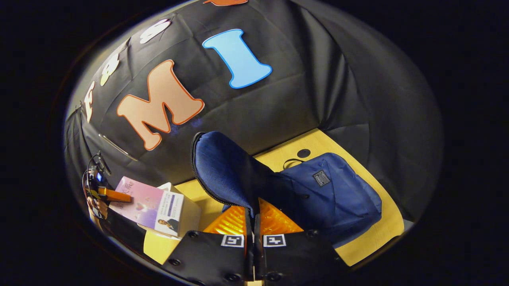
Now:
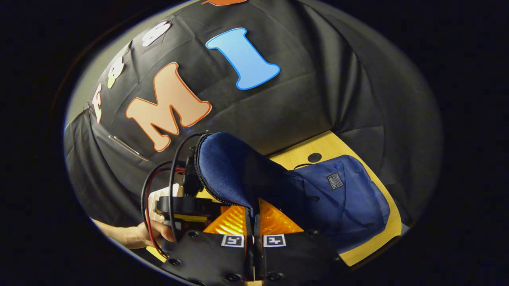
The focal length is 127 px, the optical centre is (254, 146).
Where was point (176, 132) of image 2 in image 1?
[168, 130]
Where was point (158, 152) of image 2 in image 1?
[149, 151]
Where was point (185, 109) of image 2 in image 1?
[178, 106]
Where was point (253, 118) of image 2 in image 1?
[244, 116]
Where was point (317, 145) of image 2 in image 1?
[305, 142]
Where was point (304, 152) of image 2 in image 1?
[293, 148]
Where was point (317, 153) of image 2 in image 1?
[306, 149]
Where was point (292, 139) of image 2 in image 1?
[281, 136]
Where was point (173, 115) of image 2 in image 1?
[165, 112]
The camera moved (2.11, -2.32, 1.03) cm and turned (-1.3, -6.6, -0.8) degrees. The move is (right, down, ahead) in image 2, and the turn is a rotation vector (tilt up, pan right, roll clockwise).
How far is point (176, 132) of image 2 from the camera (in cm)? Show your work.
In image 1: (168, 130)
Lens distortion: too large to triangulate
Depth by eye ≈ 45.5 cm
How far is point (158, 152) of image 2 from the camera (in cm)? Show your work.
In image 1: (149, 151)
Lens distortion: too large to triangulate
Depth by eye ≈ 50.9 cm
